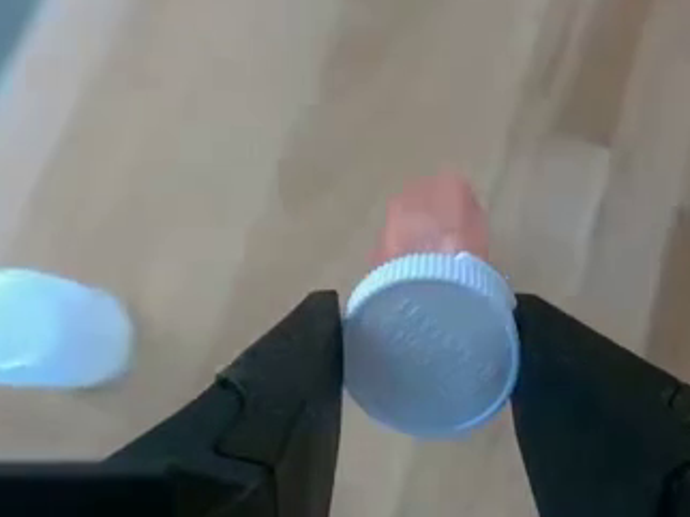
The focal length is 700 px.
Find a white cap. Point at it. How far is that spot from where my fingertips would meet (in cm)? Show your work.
Where the fingertips would meet: at (437, 329), depth ≈ 11.0 cm
White cap: at (433, 344), depth ≈ 9.5 cm
Ahead = object depth − fingertip depth = 9.5 − 11.0 = -1.5 cm
Right of the fingertips ≈ -0.2 cm
Down from the fingertips ≈ 0.0 cm
Distance = √(ahead² + right² + down²) = √((-1.5)² + (-0.2)² + 0.0²) = 1.5 cm
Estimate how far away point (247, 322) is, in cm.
24.8
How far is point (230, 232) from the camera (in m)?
0.256
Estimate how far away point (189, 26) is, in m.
0.276
